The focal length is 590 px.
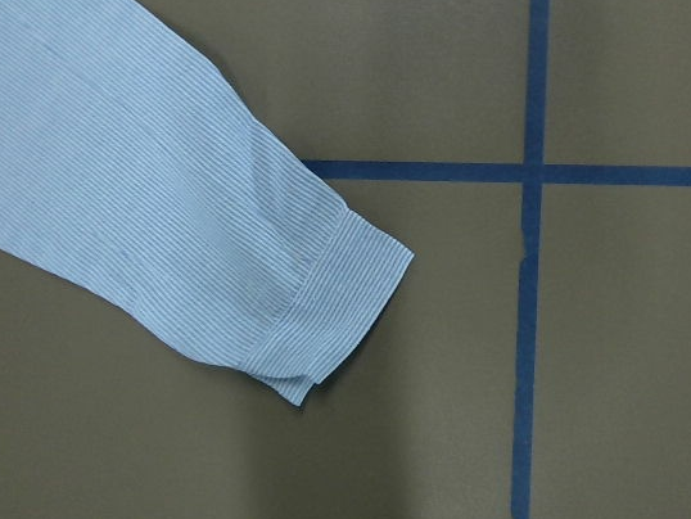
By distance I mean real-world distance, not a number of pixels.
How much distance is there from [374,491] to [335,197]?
161 millimetres

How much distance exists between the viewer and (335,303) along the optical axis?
1.049 feet

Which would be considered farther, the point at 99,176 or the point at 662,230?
the point at 99,176

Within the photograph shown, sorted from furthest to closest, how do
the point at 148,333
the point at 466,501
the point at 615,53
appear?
the point at 148,333, the point at 466,501, the point at 615,53

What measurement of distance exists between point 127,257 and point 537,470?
25.1cm

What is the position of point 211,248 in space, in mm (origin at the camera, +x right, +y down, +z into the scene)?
(-73, -6, 329)

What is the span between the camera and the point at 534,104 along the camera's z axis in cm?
30.3

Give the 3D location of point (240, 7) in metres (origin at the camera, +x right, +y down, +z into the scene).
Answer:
(-0.057, -0.138, 0.324)

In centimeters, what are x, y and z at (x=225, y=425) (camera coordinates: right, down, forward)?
(-6.7, 9.3, 33.7)

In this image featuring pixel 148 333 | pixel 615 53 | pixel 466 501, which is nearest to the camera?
pixel 615 53

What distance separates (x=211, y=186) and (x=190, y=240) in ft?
0.106

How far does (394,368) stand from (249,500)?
111 millimetres

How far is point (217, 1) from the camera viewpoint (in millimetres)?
326

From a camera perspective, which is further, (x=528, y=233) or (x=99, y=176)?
(x=99, y=176)

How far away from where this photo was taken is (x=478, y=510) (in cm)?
31.7

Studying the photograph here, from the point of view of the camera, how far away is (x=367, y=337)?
0.323 meters

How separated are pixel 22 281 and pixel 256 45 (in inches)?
7.49

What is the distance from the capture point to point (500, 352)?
1.023 ft

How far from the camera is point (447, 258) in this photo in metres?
0.314

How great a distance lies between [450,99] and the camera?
309mm

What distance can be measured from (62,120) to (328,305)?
183 millimetres

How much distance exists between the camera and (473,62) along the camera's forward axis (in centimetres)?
30.6

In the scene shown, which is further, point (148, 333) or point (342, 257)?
point (148, 333)
